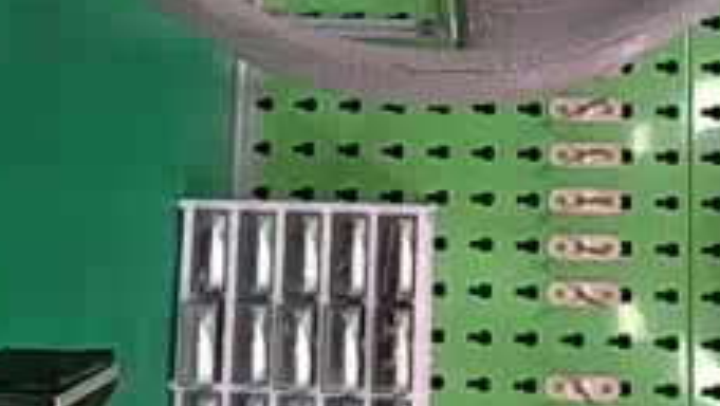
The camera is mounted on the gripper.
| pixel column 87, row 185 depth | 49.6cm |
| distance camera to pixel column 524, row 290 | 74.1cm |
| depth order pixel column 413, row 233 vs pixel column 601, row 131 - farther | Pixel column 601, row 131 |
